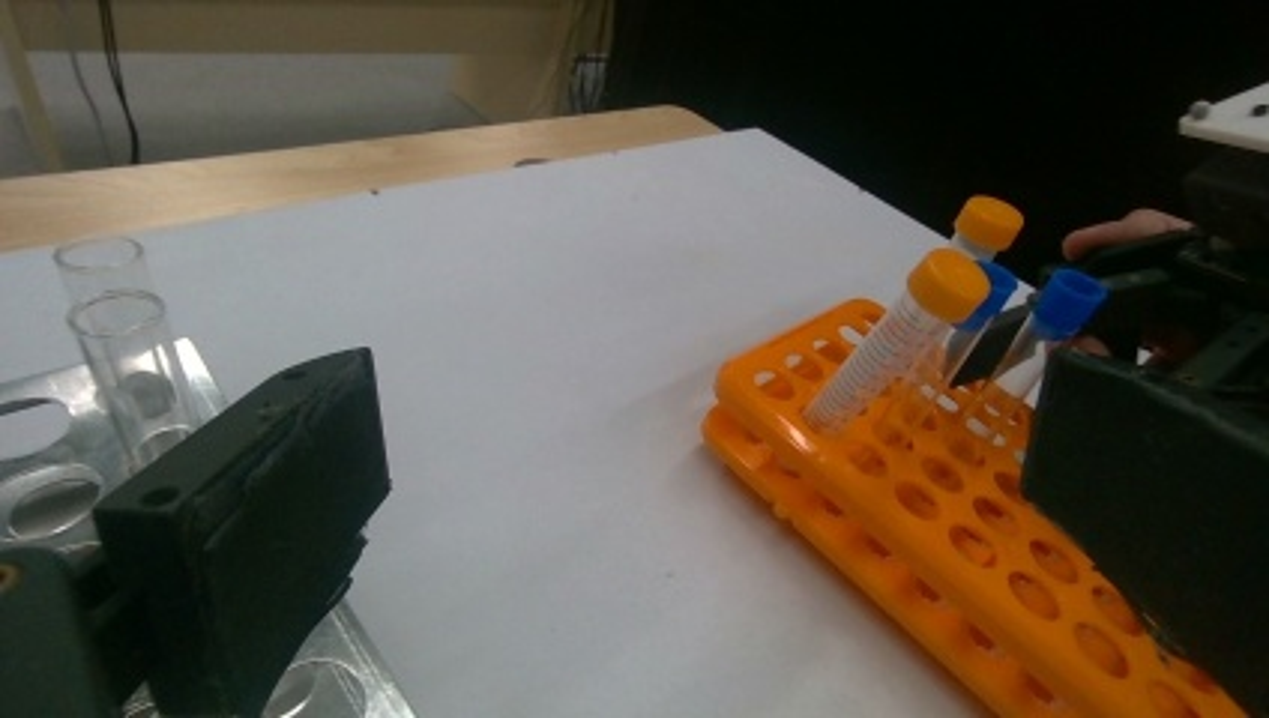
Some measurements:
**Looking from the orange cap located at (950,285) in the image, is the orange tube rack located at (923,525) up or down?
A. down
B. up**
A.

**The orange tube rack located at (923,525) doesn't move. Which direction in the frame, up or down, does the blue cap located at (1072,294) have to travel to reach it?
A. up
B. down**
B.

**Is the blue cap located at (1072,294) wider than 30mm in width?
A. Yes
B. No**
B.

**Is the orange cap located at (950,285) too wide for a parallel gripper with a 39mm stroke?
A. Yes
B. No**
B.

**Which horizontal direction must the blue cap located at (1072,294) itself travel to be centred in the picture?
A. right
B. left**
B.

